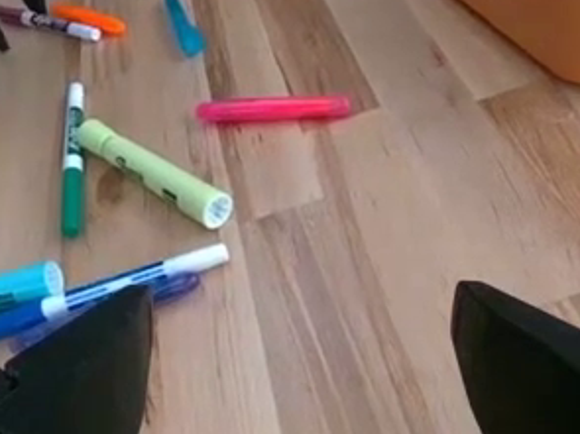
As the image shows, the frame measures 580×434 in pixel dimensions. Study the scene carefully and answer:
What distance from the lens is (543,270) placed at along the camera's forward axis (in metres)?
0.257

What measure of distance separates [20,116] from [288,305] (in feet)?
0.845

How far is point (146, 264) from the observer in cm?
30.7

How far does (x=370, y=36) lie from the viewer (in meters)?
0.385

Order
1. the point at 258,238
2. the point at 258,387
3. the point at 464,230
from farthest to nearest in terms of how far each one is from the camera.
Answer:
the point at 258,238, the point at 464,230, the point at 258,387

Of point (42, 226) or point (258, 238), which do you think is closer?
point (258, 238)

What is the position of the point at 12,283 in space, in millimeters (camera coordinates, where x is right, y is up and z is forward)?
(-133, -32, 298)

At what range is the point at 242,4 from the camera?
1.462 feet

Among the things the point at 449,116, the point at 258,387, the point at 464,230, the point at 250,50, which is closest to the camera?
the point at 258,387

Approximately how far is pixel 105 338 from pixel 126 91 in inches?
13.87

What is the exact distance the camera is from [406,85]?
1.139 feet

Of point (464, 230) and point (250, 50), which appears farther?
point (250, 50)

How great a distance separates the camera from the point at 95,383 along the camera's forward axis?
0.077 metres

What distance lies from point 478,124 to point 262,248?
0.122 m

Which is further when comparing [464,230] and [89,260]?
[89,260]

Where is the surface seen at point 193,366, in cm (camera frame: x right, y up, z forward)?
(-4.0, -6.2, 26.4)

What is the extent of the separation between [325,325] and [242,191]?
9.2 centimetres

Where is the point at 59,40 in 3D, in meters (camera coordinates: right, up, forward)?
(-0.178, 0.137, 0.479)

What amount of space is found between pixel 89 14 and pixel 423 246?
0.335m

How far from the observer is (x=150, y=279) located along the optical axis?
28.9 centimetres

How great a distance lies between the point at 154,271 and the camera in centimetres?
29.0

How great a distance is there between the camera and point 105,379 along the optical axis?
8.1 cm

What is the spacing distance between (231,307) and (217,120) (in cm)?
12.5
